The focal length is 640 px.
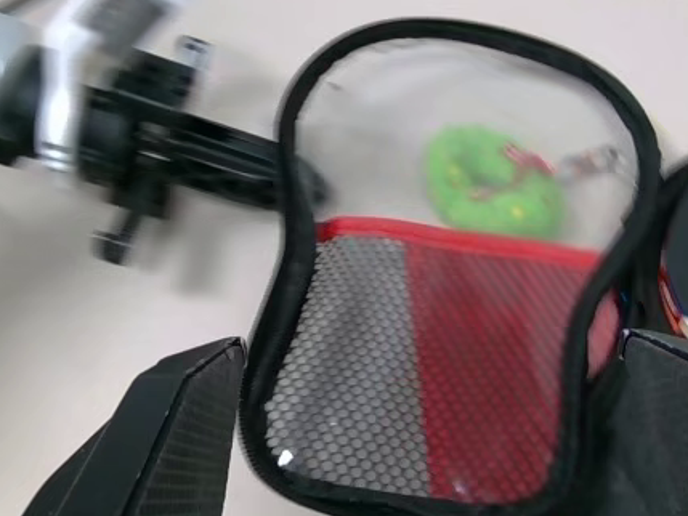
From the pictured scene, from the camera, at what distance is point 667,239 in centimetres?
26.0

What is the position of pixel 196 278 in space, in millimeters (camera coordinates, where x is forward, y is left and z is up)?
(281, 65, -9)

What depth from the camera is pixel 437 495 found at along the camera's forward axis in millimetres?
207

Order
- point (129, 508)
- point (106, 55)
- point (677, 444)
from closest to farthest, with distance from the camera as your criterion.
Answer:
point (129, 508)
point (677, 444)
point (106, 55)

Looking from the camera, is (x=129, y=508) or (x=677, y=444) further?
(x=677, y=444)

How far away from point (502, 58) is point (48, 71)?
226 millimetres

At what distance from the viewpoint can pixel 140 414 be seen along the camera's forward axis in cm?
7.3

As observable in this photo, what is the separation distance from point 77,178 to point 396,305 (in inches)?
5.87

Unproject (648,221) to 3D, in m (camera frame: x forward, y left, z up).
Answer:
(0.260, -0.127, 0.015)

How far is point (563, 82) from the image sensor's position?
0.332 metres

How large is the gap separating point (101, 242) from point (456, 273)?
0.150 metres

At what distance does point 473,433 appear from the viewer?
0.219 meters

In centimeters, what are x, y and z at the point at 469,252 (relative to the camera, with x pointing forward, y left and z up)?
(26.9, -5.4, 0.2)

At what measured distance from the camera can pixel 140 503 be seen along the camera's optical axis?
2.43 inches

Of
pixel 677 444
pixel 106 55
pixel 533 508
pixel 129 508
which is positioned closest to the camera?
pixel 129 508

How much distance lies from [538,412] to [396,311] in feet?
0.224

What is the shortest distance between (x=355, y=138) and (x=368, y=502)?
183 millimetres

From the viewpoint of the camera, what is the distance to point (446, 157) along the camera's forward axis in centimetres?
30.8

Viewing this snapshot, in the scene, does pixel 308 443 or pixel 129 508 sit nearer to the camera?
pixel 129 508

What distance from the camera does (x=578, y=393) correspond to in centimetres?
21.5

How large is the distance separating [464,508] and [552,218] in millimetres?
136

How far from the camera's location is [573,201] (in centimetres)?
28.2

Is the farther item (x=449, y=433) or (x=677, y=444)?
(x=449, y=433)
